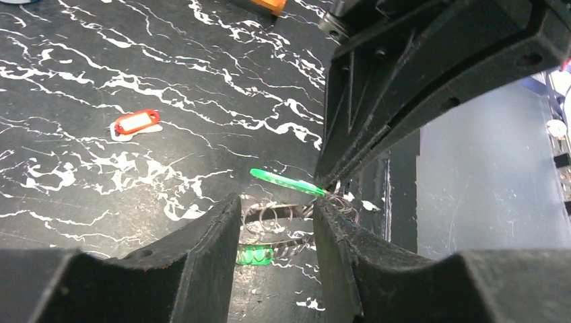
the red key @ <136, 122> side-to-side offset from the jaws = 16.2 cm left.
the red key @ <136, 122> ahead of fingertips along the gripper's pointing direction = 16.7 cm.
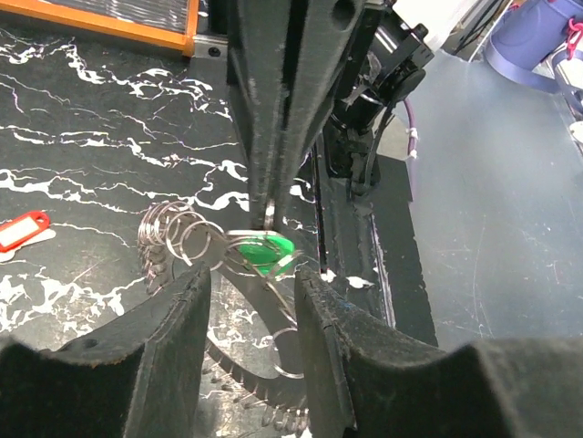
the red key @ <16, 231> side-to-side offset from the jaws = 19.8 cm left.
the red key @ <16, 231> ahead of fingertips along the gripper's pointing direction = 12.0 cm.
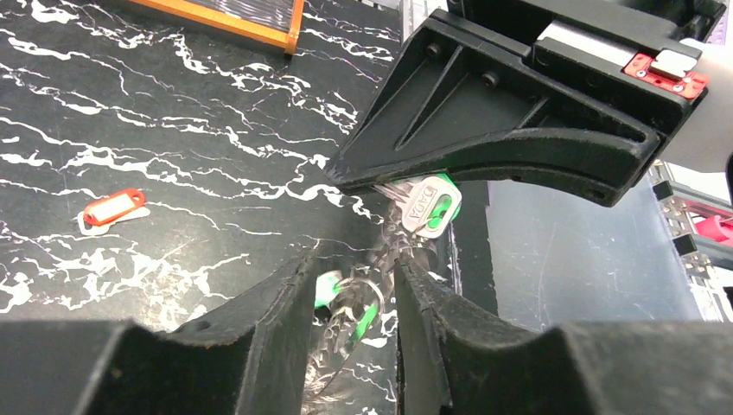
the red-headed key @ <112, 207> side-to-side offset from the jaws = 21.4 cm left.
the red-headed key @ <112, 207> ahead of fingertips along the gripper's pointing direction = 12.8 cm.
